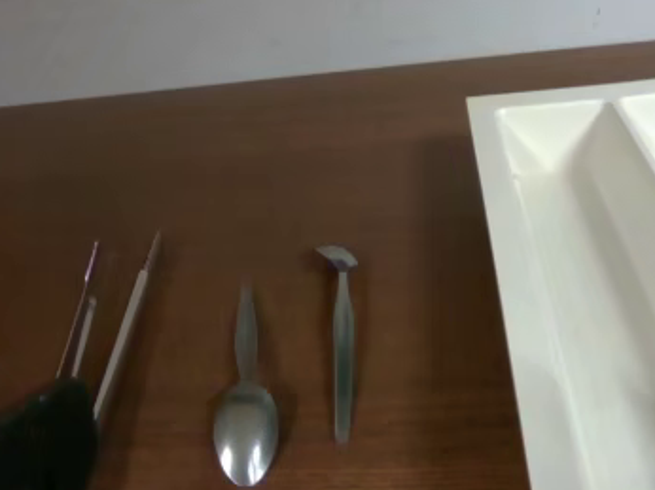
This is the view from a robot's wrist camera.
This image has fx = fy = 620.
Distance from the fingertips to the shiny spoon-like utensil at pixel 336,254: 28.0 centimetres.
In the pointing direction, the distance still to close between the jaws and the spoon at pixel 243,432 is 11.7 centimetres.
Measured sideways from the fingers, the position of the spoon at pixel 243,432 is 6.2 centimetres left.
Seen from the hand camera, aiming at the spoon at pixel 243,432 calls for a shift down.
